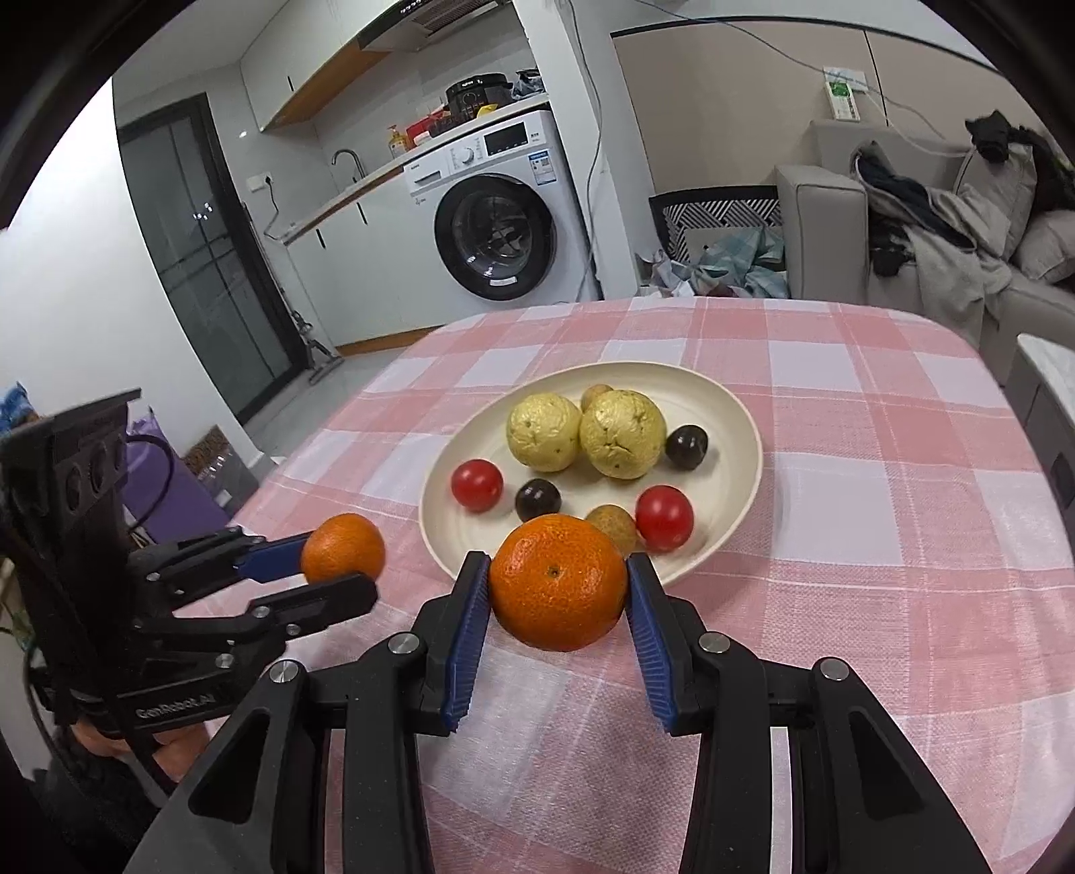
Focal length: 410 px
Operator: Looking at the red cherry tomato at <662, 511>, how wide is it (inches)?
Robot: about 1.0 inches
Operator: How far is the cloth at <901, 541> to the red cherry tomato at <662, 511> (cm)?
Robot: about 13.0 centimetres
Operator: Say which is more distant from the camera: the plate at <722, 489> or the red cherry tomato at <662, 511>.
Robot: the plate
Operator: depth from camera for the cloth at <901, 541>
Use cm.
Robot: about 15.0 centimetres
